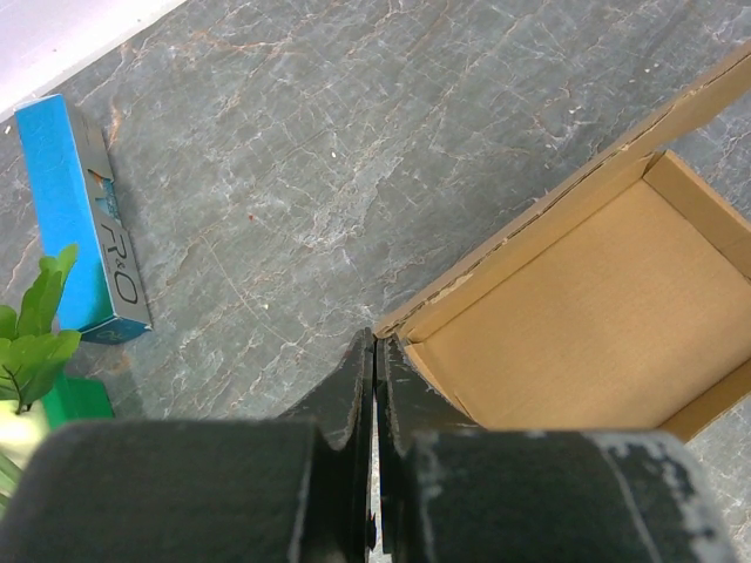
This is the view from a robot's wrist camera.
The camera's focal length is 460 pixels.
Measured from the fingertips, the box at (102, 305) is 244 millimeters away.
